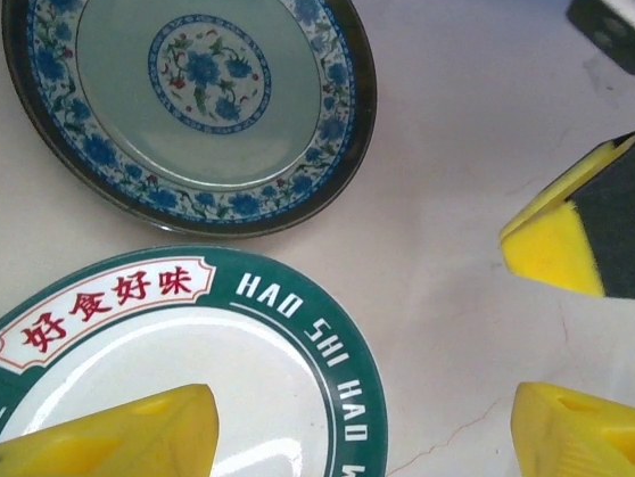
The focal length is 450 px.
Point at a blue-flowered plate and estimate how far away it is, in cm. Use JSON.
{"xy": [205, 95], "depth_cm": 19.7}
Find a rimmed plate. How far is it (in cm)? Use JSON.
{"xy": [147, 322], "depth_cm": 17.7}
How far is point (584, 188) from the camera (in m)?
0.15
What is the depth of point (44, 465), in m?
0.07
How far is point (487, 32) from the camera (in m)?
0.29
